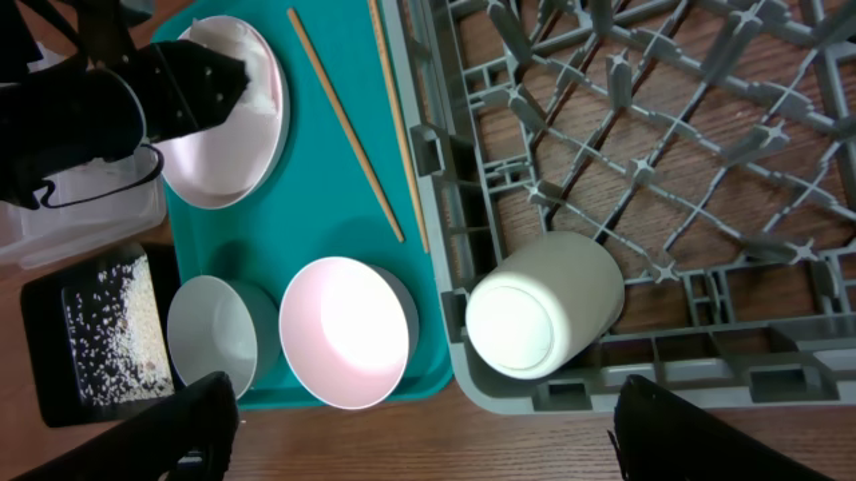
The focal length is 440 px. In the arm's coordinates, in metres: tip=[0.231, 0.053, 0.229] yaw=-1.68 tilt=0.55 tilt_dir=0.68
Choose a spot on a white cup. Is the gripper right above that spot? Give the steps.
White cup: pixel (545, 305)
Where the gripper would land: (527, 299)
Gap right in the picture ~ 0.008 m
Gap up in the picture ~ -0.002 m
Picture right, in the arm's axes = (cos(yaw), sin(yaw)) = (cos(-1.68), sin(-1.68)) = (-0.109, -0.994)
Picture up, in the arm's axes = (-sin(yaw), cos(yaw)) = (0.994, -0.109)
Move = gap right * picture right + gap up * picture up = 0.008 * (-0.109, -0.994) + (-0.002) * (0.994, -0.109) = (-0.003, -0.008) m
New position = tip + move = (0.231, 0.053) + (-0.003, -0.008) = (0.228, 0.045) m
Distance to move = sqrt((-0.003)**2 + (-0.008)**2) = 0.009 m
Lined up (within 0.02 m)? 0.009 < 0.02, so yes
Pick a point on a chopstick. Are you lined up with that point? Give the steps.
Chopstick: pixel (343, 118)
Where the gripper would land: (527, 299)
Gap right in the picture ~ -0.182 m
Gap up in the picture ~ 0.125 m
Picture right, in the arm's axes = (cos(yaw), sin(yaw)) = (cos(-1.68), sin(-1.68)) = (-0.109, -0.994)
Picture up, in the arm's axes = (-sin(yaw), cos(yaw)) = (0.994, -0.109)
Move = gap right * picture right + gap up * picture up = -0.182 * (-0.109, -0.994) + 0.125 * (0.994, -0.109) = (0.144, 0.167) m
New position = tip + move = (0.231, 0.053) + (0.144, 0.167) = (0.375, 0.220) m
Distance to move = sqrt(0.144**2 + 0.167**2) = 0.221 m
Lined up (within 0.02 m)? 0.221 >= 0.02, so no
